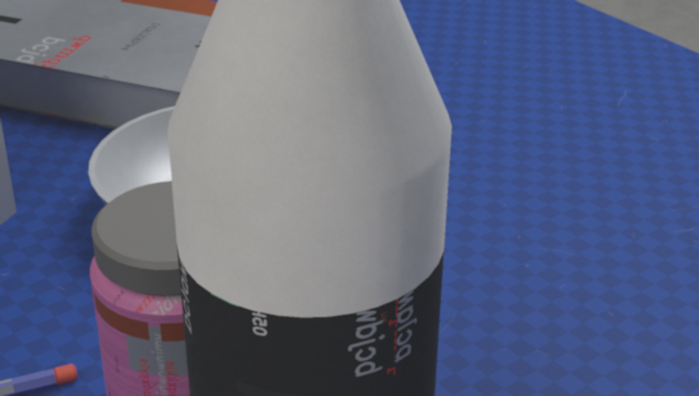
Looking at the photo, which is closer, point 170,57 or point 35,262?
point 35,262

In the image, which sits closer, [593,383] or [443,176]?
[443,176]

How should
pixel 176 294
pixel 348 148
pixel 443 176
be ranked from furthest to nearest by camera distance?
pixel 176 294 > pixel 443 176 > pixel 348 148

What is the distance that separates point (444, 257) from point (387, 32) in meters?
0.309

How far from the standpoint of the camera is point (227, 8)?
11.23 inches

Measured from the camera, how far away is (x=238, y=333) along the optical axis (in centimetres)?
31.0

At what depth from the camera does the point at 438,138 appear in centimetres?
30.0

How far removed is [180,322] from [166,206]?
4.7 centimetres

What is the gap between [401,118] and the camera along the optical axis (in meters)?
0.288

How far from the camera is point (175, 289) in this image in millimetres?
413

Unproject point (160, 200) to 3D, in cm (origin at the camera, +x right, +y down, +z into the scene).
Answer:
(-7.2, 0.1, 44.2)

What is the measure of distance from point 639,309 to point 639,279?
0.081 feet

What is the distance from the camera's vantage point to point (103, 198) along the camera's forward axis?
565mm

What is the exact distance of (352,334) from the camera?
0.306 metres

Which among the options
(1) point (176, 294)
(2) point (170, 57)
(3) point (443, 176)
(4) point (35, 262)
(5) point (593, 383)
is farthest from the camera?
(2) point (170, 57)

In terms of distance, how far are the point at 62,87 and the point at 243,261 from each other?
0.428m

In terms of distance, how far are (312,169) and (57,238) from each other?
0.344m

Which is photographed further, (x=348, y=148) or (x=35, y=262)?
(x=35, y=262)

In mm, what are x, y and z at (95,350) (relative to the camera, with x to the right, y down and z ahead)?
(-113, 68, 521)

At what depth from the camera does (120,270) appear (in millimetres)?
413

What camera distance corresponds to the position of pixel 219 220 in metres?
0.294

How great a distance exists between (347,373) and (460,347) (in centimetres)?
21.8

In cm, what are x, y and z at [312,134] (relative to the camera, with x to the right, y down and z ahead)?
(-0.9, -1.5, 28.0)
